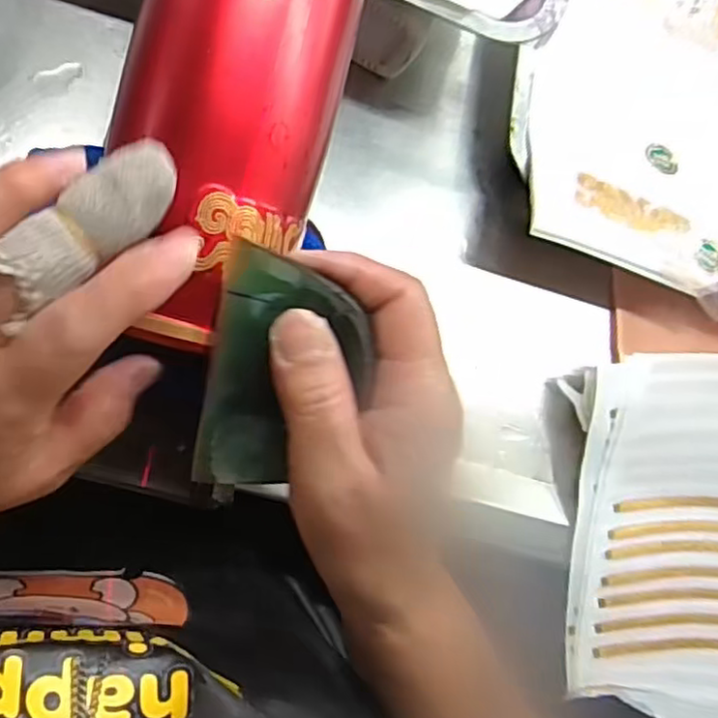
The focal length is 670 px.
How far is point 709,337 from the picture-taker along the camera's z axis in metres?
0.464

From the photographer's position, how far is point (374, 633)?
0.248m

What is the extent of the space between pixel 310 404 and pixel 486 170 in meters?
0.261

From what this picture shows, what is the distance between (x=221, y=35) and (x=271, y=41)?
19 mm

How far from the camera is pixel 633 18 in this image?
1.592 feet

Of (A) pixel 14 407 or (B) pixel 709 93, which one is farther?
(B) pixel 709 93

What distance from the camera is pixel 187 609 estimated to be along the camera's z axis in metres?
0.326

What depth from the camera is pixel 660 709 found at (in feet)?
1.331

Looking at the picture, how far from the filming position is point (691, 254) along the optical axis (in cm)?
43.5

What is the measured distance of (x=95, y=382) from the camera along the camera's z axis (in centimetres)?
22.9

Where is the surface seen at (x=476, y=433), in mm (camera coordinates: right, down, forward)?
(58, 42, 405)

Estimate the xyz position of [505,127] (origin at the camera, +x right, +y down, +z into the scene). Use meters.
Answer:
(0.074, -0.131, 0.413)

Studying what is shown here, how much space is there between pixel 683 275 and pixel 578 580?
178 mm

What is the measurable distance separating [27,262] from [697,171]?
425 mm

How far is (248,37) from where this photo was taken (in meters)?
0.246

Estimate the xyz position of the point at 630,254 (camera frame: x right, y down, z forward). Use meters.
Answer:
(0.137, -0.057, 0.411)

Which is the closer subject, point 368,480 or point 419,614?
point 368,480

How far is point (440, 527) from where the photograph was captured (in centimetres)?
23.9

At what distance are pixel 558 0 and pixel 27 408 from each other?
0.335 meters

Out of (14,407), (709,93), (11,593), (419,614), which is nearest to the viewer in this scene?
(14,407)

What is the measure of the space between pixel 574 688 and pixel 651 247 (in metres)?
0.241

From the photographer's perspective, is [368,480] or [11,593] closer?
[368,480]

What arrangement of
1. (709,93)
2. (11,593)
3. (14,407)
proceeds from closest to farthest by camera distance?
(14,407) → (11,593) → (709,93)
